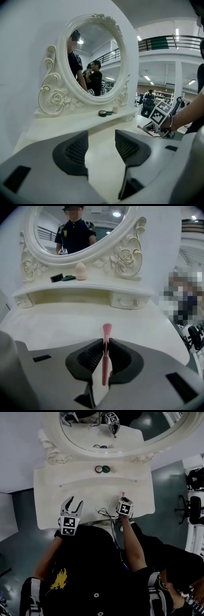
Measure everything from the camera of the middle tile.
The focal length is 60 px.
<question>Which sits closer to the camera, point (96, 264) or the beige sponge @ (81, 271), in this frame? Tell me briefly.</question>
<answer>Should be the beige sponge @ (81, 271).</answer>
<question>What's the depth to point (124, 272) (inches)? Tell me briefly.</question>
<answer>9.6in or so.</answer>
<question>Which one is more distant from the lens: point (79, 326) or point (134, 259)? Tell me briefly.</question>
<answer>Point (134, 259), it's more distant.</answer>
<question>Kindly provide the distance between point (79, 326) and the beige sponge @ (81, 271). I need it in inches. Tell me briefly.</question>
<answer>About 6.8in.</answer>
